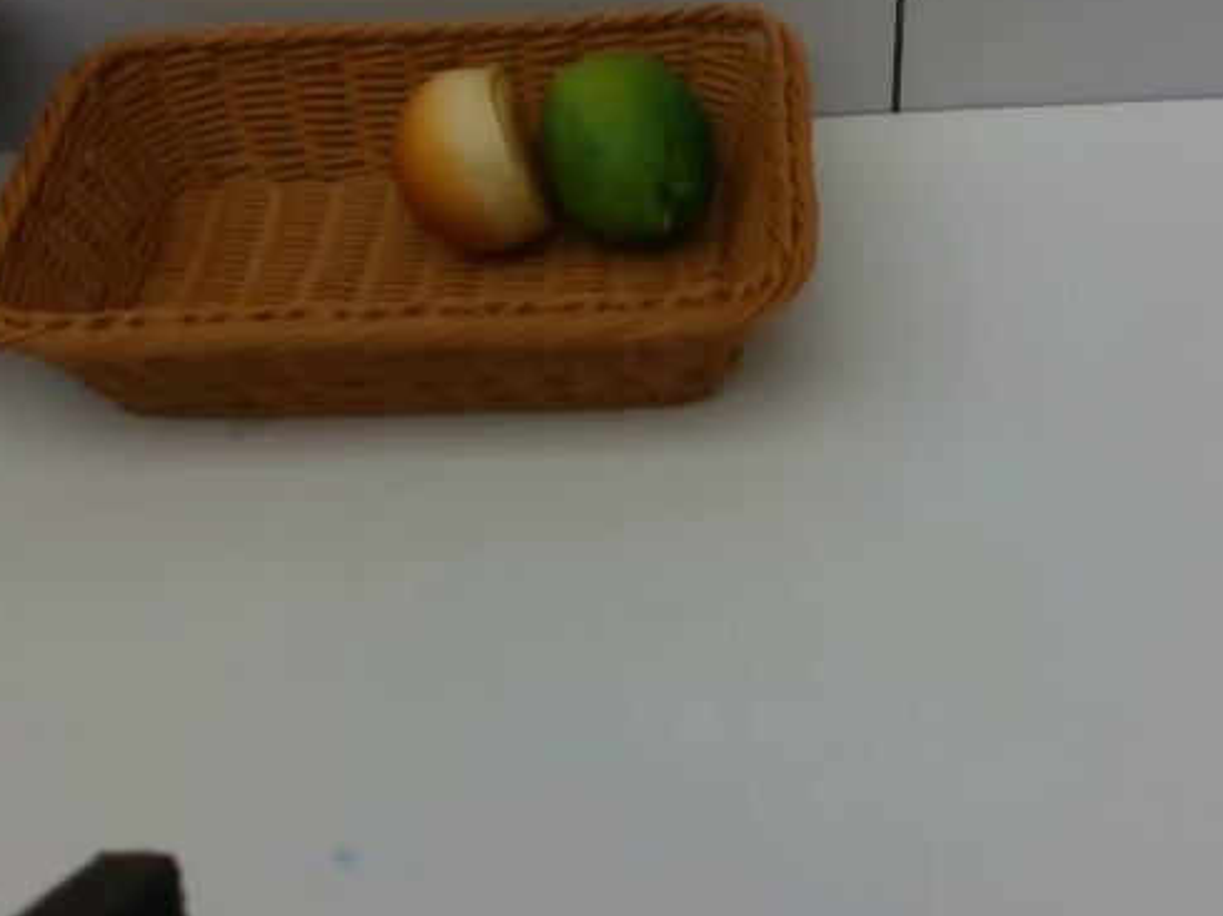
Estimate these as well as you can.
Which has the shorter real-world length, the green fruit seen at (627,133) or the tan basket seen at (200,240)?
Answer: the green fruit
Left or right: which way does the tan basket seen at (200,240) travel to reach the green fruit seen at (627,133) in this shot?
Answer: right
